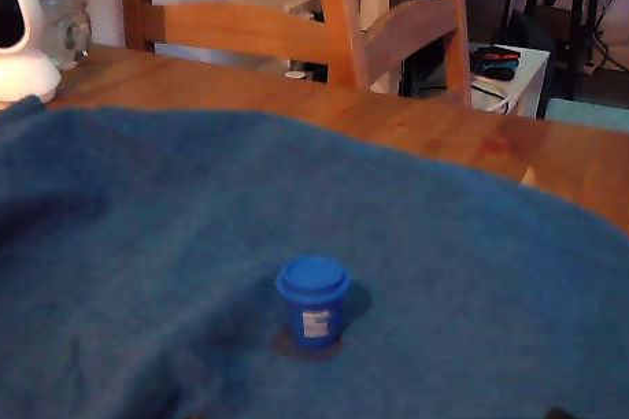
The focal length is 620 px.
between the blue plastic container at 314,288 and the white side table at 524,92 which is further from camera The white side table
